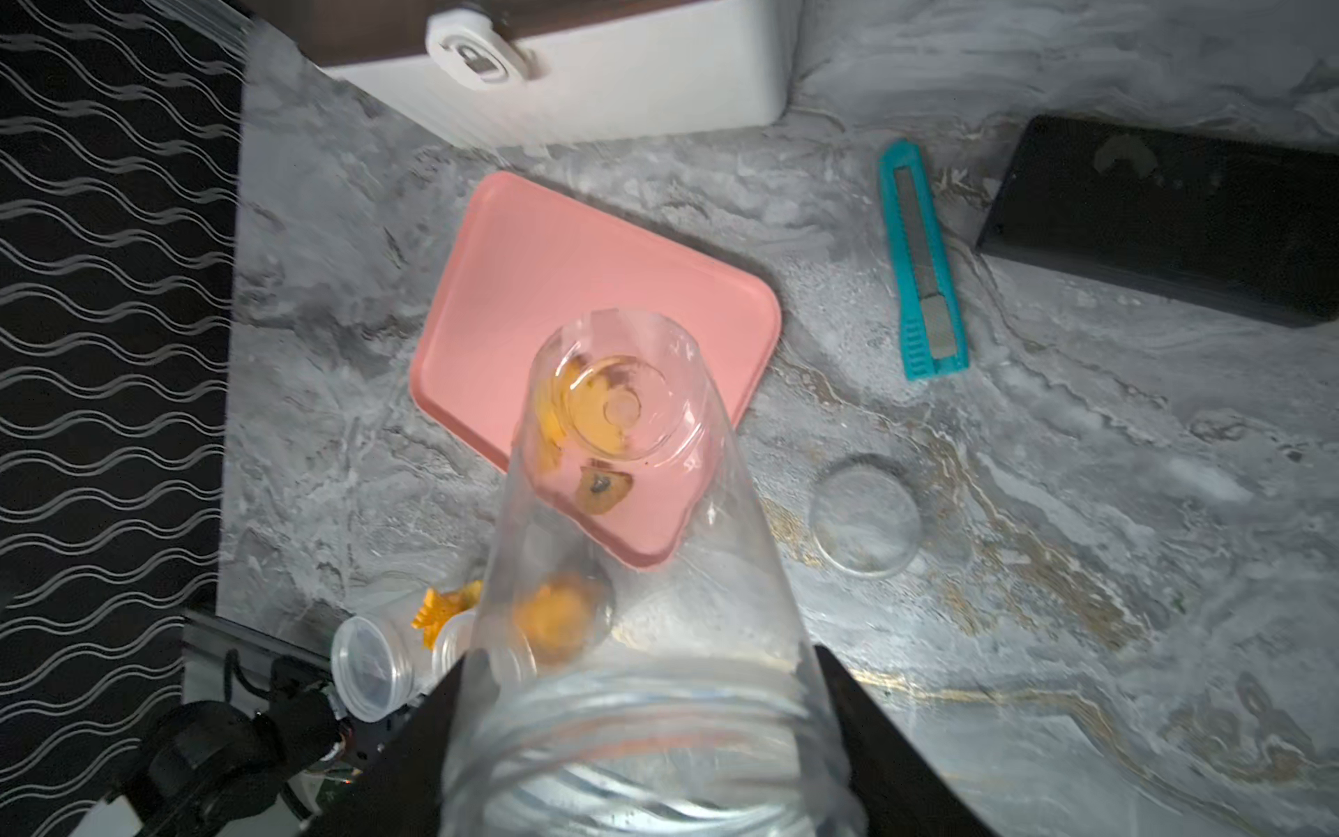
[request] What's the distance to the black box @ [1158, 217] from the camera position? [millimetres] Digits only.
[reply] 237
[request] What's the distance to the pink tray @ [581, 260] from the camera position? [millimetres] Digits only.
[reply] 394
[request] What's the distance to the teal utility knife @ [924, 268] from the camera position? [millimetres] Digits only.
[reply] 290
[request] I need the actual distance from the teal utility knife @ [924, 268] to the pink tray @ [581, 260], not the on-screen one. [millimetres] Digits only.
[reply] 253
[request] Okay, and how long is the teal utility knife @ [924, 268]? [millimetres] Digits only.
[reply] 143
